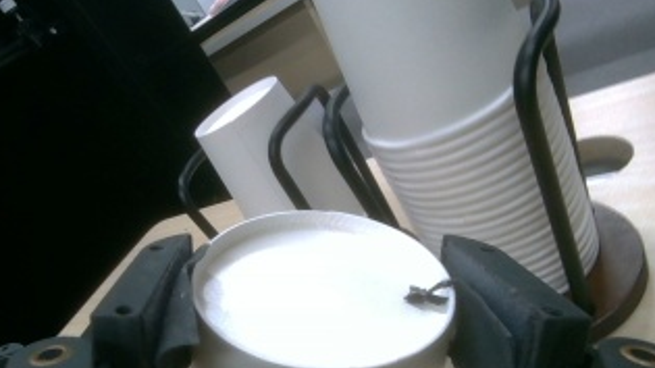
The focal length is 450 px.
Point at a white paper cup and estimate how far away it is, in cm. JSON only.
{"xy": [319, 362], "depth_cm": 7.4}
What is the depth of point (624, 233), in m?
0.21
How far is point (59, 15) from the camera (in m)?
1.28
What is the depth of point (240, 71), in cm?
202.6
